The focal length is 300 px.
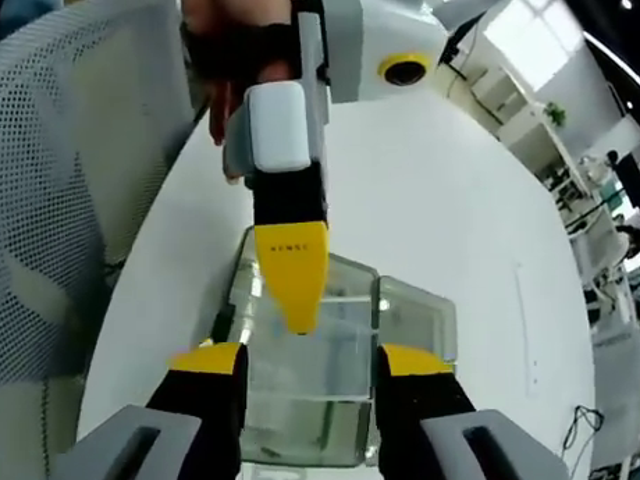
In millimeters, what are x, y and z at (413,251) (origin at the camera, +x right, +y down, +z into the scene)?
(114, 15, 346)

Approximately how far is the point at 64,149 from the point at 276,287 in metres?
0.191

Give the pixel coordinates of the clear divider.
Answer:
[333, 363]

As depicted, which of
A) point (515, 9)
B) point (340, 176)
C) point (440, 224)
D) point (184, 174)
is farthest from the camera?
point (515, 9)

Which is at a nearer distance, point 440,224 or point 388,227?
point 388,227

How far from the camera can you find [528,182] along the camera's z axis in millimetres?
778

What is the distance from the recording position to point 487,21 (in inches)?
117.89

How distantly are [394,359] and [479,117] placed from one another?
4206mm

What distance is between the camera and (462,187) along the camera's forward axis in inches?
19.27

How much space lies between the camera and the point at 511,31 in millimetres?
2949

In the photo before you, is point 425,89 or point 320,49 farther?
point 425,89

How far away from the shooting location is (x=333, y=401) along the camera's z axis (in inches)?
8.60

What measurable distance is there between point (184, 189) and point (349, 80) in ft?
0.575

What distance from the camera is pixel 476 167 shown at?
1.876 ft

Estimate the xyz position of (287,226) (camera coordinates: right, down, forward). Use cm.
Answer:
(-1.2, -0.5, 10.4)

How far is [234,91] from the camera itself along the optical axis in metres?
0.150

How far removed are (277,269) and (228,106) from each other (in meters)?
0.108

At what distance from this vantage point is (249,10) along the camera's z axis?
0.329 ft
